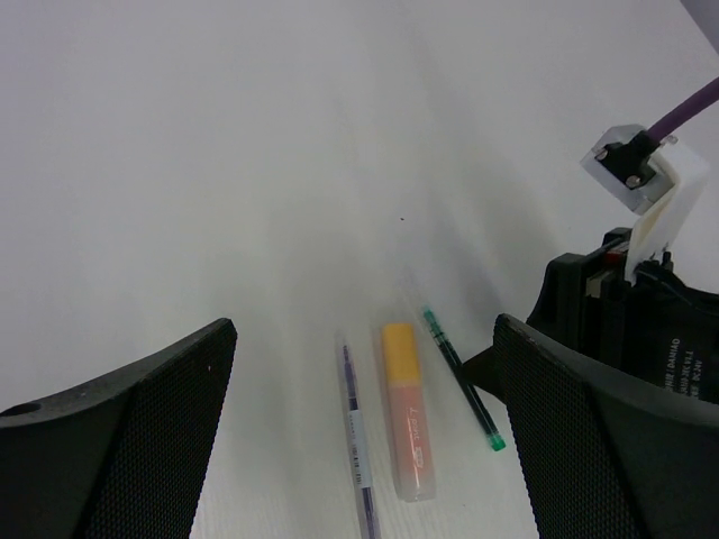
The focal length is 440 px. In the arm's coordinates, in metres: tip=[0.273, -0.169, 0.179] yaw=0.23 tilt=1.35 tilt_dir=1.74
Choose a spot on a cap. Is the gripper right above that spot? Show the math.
Cap: at (398, 336)
Spot straight below the gripper: (303, 407)
Gap right in the picture: about 0.063 m
Gap up in the picture: about 0.049 m
Picture right, in the arm's axes = (cos(yaw), sin(yaw)) = (cos(0.23), sin(0.23)) = (0.974, 0.228)
Picture up, in the arm's axes = (-sin(yaw), cos(yaw)) = (-0.228, 0.974)
Move = gap right * picture right + gap up * picture up = 0.063 * (0.974, 0.228) + 0.049 * (-0.228, 0.974) = (0.050, 0.062) m
New position = tip + move = (0.273, -0.169) + (0.050, 0.062) = (0.323, -0.107) m
Length of the move = sqrt(0.050^2 + 0.062^2) = 0.080 m
Lined up (within 0.02 m)? 0.080 >= 0.02, so no
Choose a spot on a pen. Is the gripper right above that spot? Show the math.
Pen: at (451, 356)
Spot straight below the gripper: (303, 407)
Gap right in the picture: about 0.108 m
Gap up in the picture: about 0.039 m
Picture right, in the arm's axes = (cos(yaw), sin(yaw)) = (cos(0.23), sin(0.23)) = (0.974, 0.228)
Picture up, in the arm's axes = (-sin(yaw), cos(yaw)) = (-0.228, 0.974)
Move = gap right * picture right + gap up * picture up = 0.108 * (0.974, 0.228) + 0.039 * (-0.228, 0.974) = (0.096, 0.063) m
New position = tip + move = (0.273, -0.169) + (0.096, 0.063) = (0.369, -0.106) m
Length of the move = sqrt(0.096^2 + 0.063^2) = 0.115 m
Lined up (within 0.02 m)? 0.115 >= 0.02, so no
